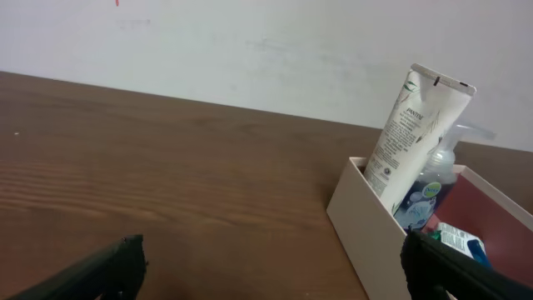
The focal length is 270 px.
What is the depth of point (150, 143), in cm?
42.1
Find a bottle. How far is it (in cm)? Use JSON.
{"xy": [431, 187], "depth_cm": 31.4}
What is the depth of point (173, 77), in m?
0.556
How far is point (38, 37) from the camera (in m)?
0.488
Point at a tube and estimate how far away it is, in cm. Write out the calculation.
Pixel: (435, 96)
Edges: (371, 186), (445, 76)
Size in pixels = √((445 − 371)² + (186 − 76)²) = 133 px
Physical size ≈ 12.7 cm
Depth = focal length × physical size ÷ size in pixels = 270 × 12.7 ÷ 133 = 25.8 cm
